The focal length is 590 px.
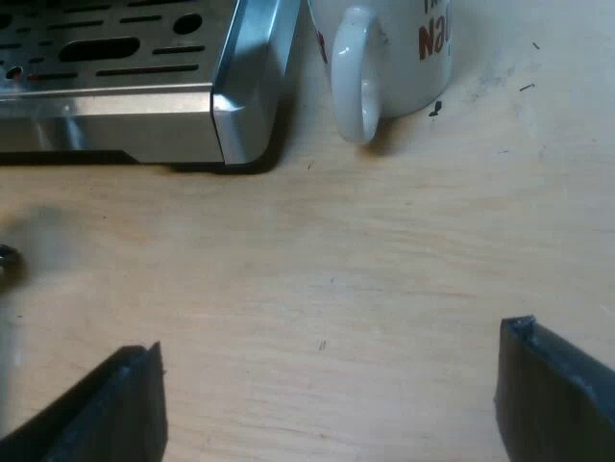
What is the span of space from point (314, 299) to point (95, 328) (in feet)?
0.412

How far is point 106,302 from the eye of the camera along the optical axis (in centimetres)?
34.0

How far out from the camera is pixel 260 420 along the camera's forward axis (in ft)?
0.941

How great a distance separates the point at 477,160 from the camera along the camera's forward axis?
1.122ft

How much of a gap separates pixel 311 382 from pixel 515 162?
0.555 feet

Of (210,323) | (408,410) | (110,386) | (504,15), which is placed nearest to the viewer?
(110,386)

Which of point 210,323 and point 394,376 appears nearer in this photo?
point 394,376

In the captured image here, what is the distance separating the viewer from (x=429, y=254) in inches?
12.45

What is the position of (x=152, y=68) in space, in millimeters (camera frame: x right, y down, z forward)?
(-97, -102, 350)

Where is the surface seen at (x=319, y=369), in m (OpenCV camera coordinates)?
(0.002, 0.064, 0.294)

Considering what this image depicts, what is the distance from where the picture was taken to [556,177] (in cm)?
32.6

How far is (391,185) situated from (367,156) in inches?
1.07

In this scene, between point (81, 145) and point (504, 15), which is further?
point (504, 15)

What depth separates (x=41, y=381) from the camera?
32.1cm

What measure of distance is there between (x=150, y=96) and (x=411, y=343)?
7.90 inches

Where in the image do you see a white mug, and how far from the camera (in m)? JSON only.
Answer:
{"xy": [384, 58], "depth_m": 0.326}

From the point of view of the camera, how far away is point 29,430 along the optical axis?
0.246 feet

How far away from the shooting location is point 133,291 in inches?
13.40
